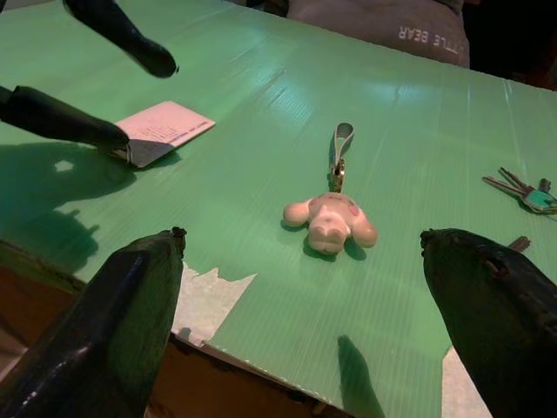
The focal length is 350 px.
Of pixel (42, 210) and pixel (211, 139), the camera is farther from pixel (211, 139).
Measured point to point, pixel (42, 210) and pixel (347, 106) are 26.3 cm apart.
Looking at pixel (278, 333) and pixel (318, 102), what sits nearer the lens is pixel (278, 333).
